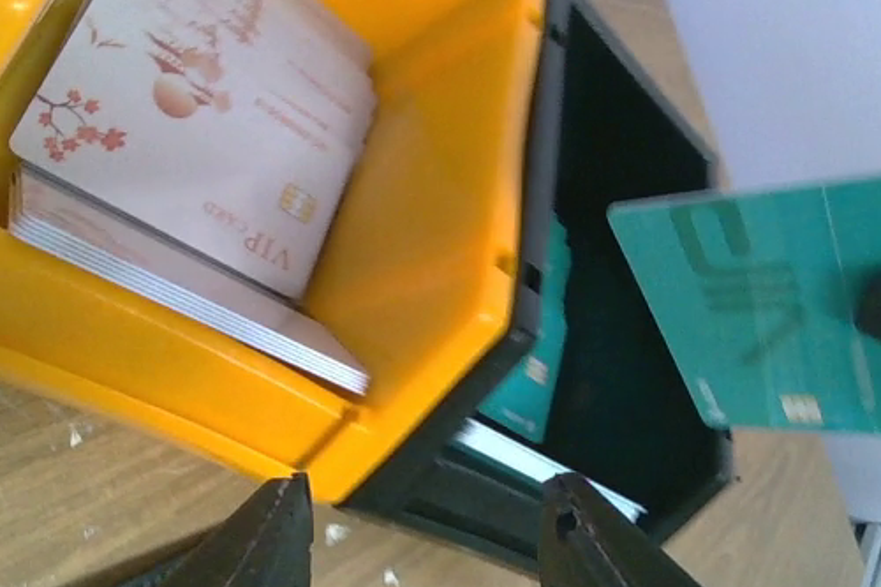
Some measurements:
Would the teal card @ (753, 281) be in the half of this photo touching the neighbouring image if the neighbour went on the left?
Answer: no
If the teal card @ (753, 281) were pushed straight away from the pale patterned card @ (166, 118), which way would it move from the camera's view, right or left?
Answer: right
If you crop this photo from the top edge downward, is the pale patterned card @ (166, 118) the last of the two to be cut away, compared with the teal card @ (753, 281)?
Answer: no
